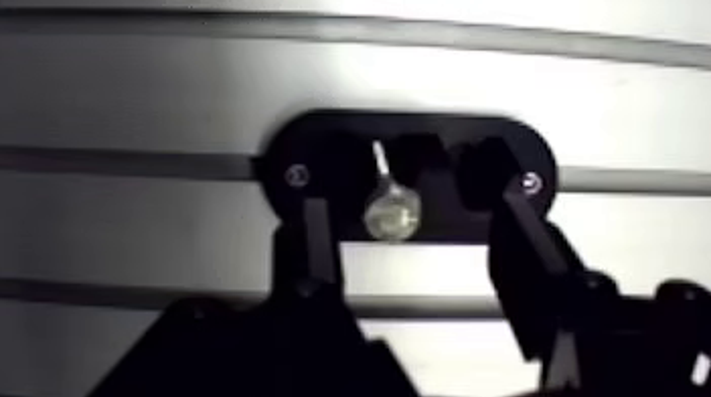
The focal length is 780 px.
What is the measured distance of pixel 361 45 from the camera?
265 millimetres

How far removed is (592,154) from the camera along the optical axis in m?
0.282

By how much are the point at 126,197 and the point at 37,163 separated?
0.036 m

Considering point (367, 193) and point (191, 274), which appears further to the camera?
point (191, 274)

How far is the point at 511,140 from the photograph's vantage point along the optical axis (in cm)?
26.9

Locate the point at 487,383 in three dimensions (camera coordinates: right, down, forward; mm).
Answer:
(52, 72, 296)

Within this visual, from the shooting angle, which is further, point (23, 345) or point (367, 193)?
point (23, 345)

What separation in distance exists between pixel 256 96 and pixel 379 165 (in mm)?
51

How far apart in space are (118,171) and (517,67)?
0.484 feet

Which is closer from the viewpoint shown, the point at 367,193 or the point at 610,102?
the point at 367,193

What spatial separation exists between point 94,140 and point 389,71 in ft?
0.349

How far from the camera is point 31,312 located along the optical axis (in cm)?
27.2

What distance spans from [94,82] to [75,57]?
0.036ft

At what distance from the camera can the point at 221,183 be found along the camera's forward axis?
0.270 metres

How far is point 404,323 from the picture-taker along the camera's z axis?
287 mm

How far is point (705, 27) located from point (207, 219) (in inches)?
8.02

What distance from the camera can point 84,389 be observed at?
28.0 centimetres

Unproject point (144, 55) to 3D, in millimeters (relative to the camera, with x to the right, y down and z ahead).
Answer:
(-72, -49, 258)

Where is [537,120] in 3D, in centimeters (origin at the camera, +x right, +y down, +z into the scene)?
(6.7, -2.8, 27.7)

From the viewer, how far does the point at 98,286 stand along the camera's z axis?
0.908 feet

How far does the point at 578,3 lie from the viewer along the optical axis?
27.0cm
